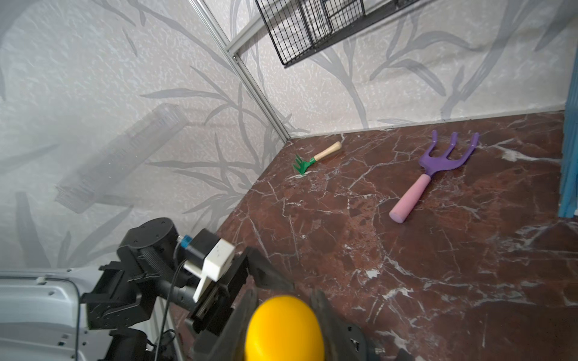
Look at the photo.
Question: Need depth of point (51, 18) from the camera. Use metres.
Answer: In camera coordinates, point (51, 18) has a depth of 0.516 m.

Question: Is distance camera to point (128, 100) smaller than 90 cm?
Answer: yes

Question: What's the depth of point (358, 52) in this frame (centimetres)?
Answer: The distance from the camera to point (358, 52) is 50.5 cm.

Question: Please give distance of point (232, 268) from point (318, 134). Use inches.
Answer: A string stretched from point (232, 268) to point (318, 134) would measure 25.1 in.

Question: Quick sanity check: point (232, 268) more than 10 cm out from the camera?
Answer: yes

